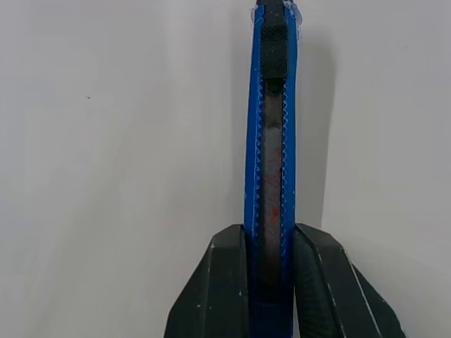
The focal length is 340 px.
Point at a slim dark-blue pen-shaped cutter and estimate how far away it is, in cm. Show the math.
Position in the image: (271, 170)
Opposite edges: (246, 173), (295, 175)
Size in pixels = √((295 − 246)² + (175 − 173)²) = 49 px
Real size ≈ 1.4 cm
Distance = focal length × real size / size in pixels = 340 × 1.4 / 49 = 9.7 cm
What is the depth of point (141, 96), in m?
0.118
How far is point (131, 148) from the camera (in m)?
0.112
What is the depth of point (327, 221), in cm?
9.7
